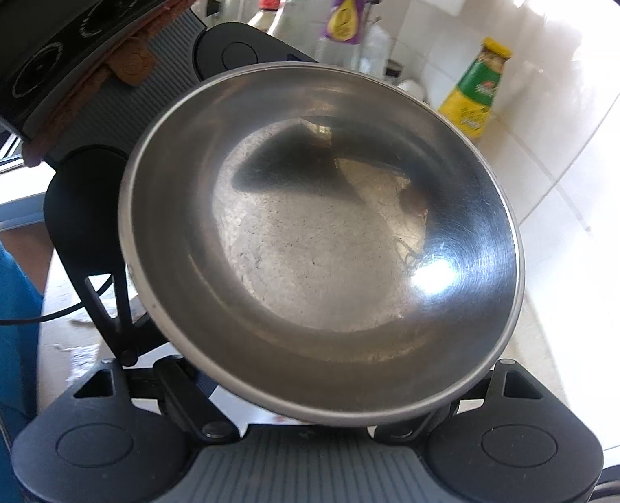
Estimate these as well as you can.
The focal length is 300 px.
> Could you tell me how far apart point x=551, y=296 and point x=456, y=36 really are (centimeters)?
44.0
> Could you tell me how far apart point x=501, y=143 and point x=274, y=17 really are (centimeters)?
36.8
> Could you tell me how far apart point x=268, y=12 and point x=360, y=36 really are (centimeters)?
14.6
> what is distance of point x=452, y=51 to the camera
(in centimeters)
39.7
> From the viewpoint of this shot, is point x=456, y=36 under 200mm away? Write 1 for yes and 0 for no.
0
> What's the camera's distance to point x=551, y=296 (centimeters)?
30.1
